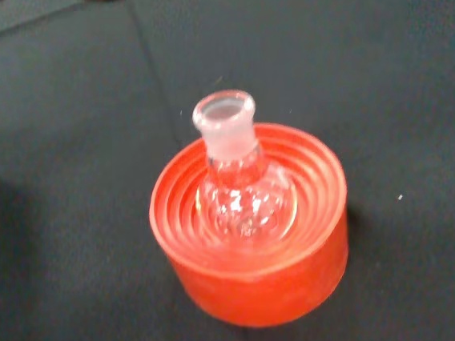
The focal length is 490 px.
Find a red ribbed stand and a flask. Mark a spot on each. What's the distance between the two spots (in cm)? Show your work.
Red ribbed stand: pixel (253, 265), depth ~ 21.5 cm
Flask: pixel (242, 186), depth ~ 22.8 cm
Gap across the image ~ 3.5 cm
Depth gap = 22.8 - 21.5 = 1.3 cm
Straight-line distance = sqrt(gap across the image**2 + depth gap**2) = sqrt(3.5**2 + 1.3**2) = 3.7 cm
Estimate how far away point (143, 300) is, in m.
0.267
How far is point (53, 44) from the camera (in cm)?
47.9
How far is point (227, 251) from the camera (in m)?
0.227
